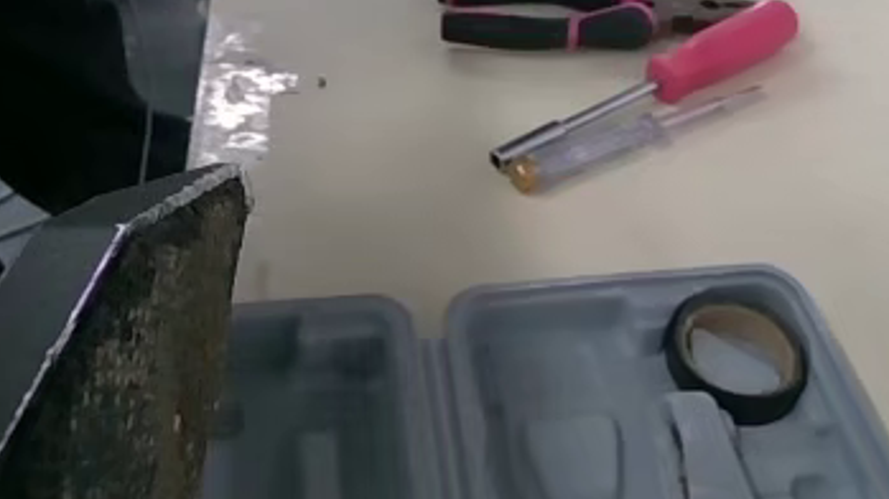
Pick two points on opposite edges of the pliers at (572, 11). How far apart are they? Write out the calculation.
Real size ≈ 13.7 cm
Opposite edges: (447, 11), (739, 11)
Size in pixels = 739 - 447 = 292 px
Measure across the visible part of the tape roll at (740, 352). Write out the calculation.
Real size ≈ 4.4 cm
Opposite edges: (675, 313), (801, 390)
Size in pixels = √((801 - 675)² + (390 - 313)²) = 148 px
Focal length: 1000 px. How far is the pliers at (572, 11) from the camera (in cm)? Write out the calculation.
Distance = focal length × real size / size in pixels = 1000 × 13.7 / 292 = 46.9 cm
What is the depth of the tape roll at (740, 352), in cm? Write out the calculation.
Distance = focal length × real size / size in pixels = 1000 × 4.4 / 148 = 29.7 cm
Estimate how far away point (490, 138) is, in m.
0.410
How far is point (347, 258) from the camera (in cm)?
35.2
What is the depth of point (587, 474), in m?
0.284
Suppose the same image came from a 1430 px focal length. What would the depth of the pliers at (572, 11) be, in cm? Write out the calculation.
Distance = focal length × real size / size in pixels = 1430 × 13.7 / 292 = 67.1 cm
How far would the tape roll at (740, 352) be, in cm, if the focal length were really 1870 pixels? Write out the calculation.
Distance = focal length × real size / size in pixels = 1870 × 4.4 / 148 = 55.6 cm
